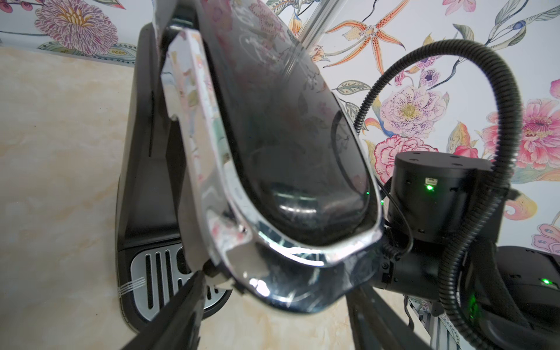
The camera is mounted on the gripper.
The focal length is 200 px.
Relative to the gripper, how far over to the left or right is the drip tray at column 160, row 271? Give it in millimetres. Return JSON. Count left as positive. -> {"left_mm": 121}
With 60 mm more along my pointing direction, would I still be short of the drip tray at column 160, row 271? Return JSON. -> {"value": true}
